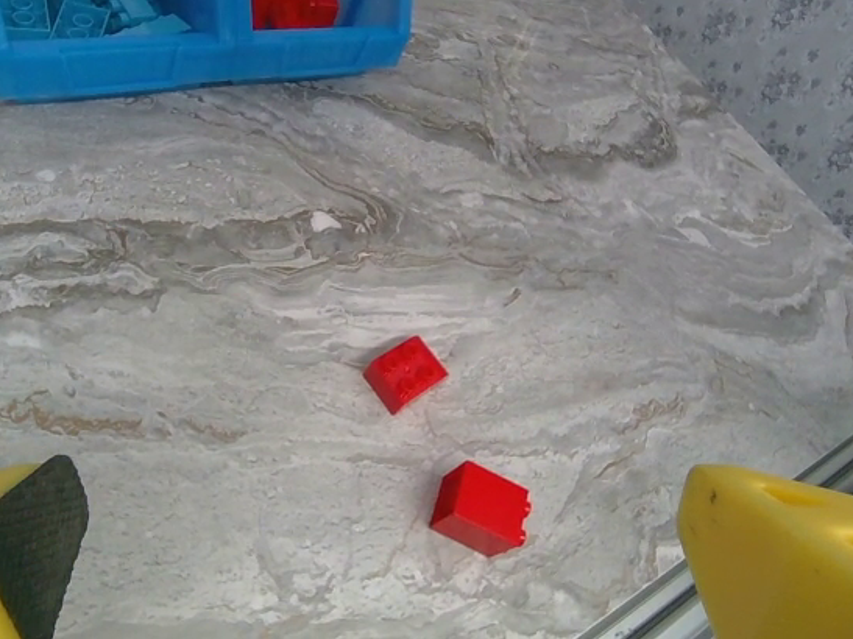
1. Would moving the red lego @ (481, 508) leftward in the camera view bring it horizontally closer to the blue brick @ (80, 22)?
yes
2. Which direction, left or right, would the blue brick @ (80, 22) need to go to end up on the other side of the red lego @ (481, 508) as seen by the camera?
right
